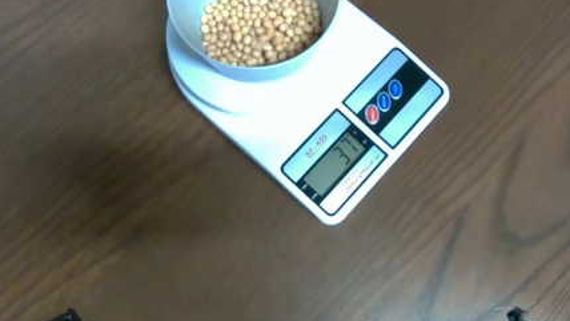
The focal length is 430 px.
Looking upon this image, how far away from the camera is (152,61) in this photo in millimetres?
388

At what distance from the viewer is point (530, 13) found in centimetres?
39.1

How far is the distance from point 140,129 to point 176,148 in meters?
0.035

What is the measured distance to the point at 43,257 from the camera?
34.2 cm

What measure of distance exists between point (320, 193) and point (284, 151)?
4.3 centimetres

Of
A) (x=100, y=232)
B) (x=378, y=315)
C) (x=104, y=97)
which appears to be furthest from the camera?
(x=104, y=97)

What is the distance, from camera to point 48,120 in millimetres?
375

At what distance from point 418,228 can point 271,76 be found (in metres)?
0.164

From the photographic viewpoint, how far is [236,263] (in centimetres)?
33.6

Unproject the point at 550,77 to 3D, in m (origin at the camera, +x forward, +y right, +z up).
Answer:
(0.373, 0.232, 0.072)

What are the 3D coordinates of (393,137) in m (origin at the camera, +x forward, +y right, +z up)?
(0.345, 0.087, 0.018)

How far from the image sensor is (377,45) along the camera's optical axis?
0.361m

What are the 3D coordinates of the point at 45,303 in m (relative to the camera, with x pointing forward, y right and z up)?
(0.331, -0.185, -0.110)

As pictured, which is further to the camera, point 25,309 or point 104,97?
point 104,97

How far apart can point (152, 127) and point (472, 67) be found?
28.0 cm

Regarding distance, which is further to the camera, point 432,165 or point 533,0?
point 533,0

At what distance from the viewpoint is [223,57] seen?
13.01 inches

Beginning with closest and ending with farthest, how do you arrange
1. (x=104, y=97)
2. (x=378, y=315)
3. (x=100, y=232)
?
(x=378, y=315), (x=100, y=232), (x=104, y=97)

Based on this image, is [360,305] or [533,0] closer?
[360,305]

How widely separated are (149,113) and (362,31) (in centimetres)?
19.2

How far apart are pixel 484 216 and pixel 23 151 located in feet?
1.258

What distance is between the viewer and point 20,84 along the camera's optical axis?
38.6cm

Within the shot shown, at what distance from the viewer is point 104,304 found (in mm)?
330
